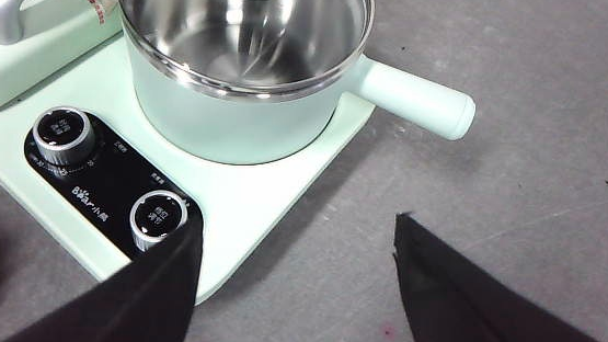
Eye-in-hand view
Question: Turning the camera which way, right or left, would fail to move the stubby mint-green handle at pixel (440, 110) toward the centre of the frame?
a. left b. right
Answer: a. left

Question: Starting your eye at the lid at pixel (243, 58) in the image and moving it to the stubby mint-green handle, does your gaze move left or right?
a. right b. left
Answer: a. right

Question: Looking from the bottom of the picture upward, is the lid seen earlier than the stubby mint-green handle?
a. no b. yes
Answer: a. no

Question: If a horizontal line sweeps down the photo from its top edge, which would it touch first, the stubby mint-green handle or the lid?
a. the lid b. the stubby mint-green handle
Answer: a. the lid

